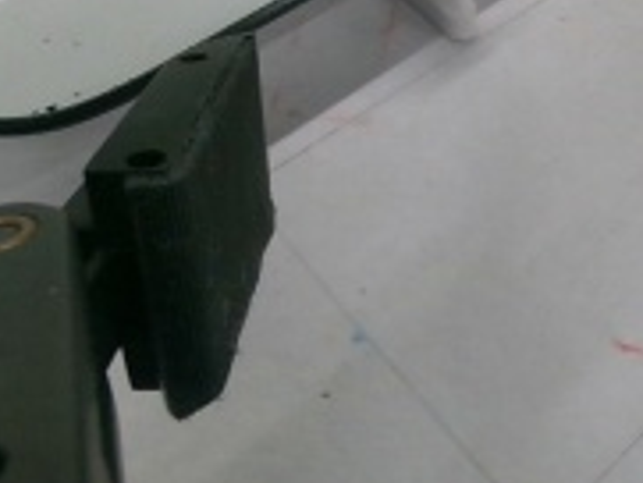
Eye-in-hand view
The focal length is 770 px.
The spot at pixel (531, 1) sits 19.6 centimeters from the camera.
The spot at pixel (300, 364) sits 15.4 centimeters from the camera.
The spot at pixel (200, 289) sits 8.5 centimeters from the camera.
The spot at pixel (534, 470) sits 14.1 centimeters from the camera.
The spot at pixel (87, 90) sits 14.7 centimeters from the camera.
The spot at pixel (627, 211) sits 16.5 centimeters from the camera.
